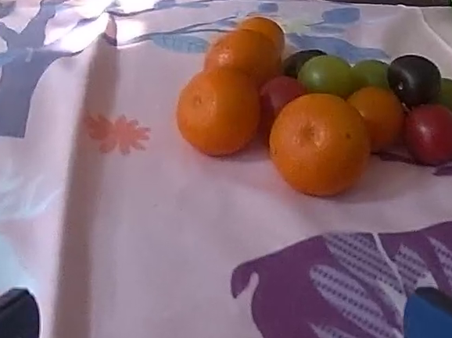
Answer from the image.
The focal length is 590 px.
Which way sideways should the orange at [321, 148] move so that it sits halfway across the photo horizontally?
left
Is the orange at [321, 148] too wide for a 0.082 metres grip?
no
